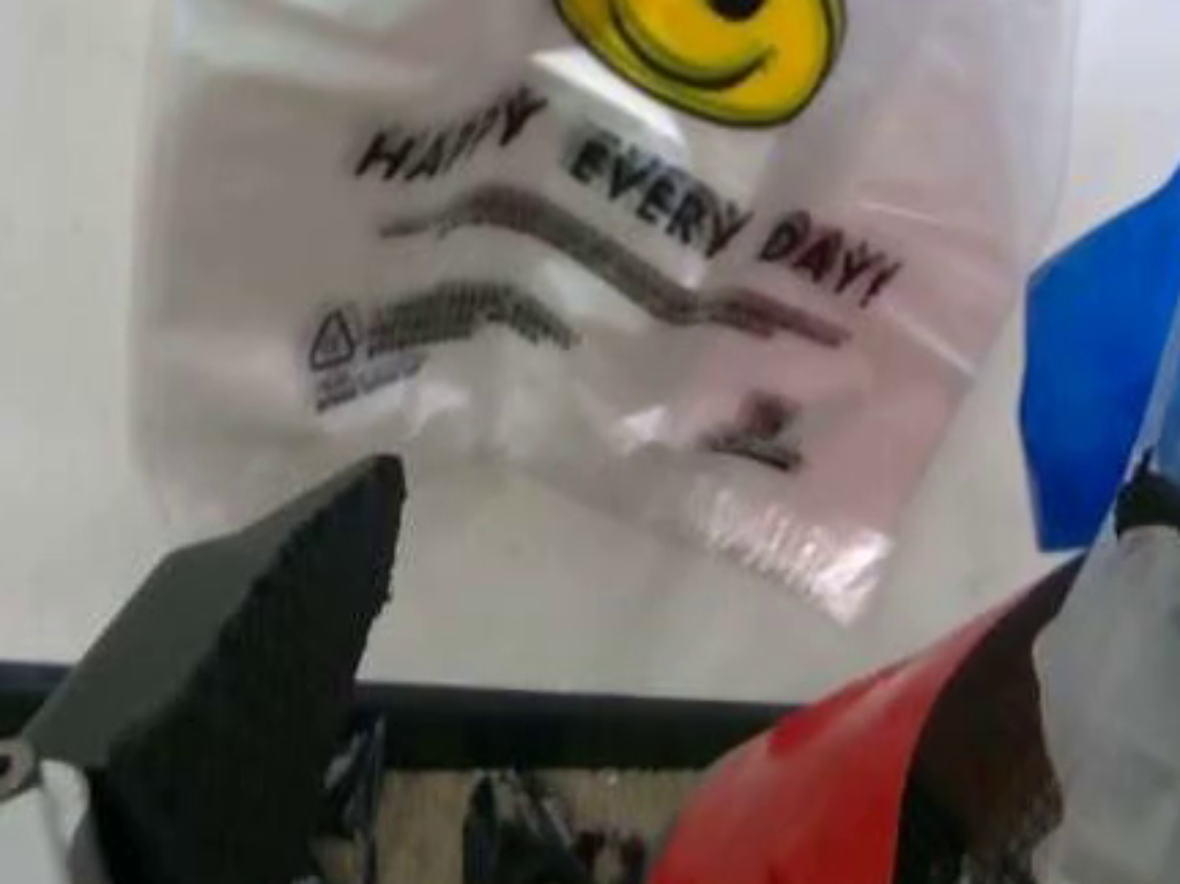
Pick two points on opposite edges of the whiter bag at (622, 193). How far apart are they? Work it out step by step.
Physical span: about 29.8 cm
Edge pixels: (155, 154), (1044, 230)
Span in the image = sqrt((1044 - 155)^2 + (230 - 154)^2) = 892 px
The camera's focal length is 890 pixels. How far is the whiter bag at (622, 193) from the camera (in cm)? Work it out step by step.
Depth = focal length * physical span / span in the image = 890 * 29.8 / 892 = 29.7 cm
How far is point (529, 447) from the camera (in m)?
0.375
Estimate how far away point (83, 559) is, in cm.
36.4
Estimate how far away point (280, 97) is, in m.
0.237
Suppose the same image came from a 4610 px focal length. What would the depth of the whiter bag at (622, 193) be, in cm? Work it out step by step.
Depth = focal length * physical span / span in the image = 4610 * 29.8 / 892 = 154.0 cm
